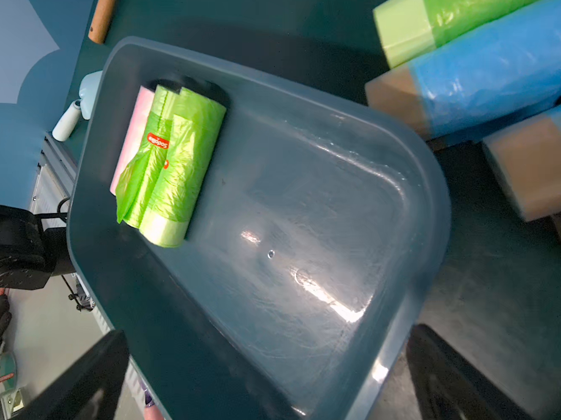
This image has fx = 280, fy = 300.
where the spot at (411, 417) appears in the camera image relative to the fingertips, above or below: Below.
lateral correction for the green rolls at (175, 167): Left.
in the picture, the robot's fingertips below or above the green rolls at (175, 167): Below.
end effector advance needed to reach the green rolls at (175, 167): 7.8 in.
